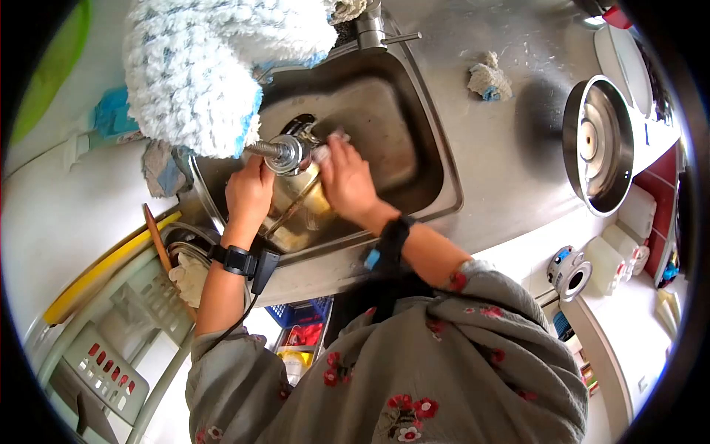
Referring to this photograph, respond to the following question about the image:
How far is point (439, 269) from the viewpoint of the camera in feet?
0.922

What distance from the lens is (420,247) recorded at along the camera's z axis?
290 mm

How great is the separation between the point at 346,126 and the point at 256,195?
1.128 ft

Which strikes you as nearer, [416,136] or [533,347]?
[533,347]

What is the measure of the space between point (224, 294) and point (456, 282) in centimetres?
30.3

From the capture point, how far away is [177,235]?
442 millimetres

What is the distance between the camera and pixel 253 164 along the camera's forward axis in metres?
0.293

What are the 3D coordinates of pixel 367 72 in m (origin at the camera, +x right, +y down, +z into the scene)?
(0.046, -0.344, 0.433)

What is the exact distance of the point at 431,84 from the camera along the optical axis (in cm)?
28.7

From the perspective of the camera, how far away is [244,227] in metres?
0.286

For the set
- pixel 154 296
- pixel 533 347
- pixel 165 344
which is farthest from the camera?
pixel 165 344

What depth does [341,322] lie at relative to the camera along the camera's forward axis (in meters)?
0.412

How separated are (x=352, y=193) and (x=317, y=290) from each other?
0.262 meters

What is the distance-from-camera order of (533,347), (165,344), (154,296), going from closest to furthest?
(533,347)
(154,296)
(165,344)

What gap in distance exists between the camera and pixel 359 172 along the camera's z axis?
1.166 feet

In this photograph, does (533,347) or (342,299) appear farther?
(342,299)

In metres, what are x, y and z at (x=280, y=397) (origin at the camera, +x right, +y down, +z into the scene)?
(-0.081, 0.209, 0.206)

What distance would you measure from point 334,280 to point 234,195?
0.279 meters

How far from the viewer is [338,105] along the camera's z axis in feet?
1.661

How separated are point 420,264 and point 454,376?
0.545 ft

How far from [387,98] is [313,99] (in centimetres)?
18.3

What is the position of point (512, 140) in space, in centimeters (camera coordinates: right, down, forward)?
(29.5, -14.9, 30.6)
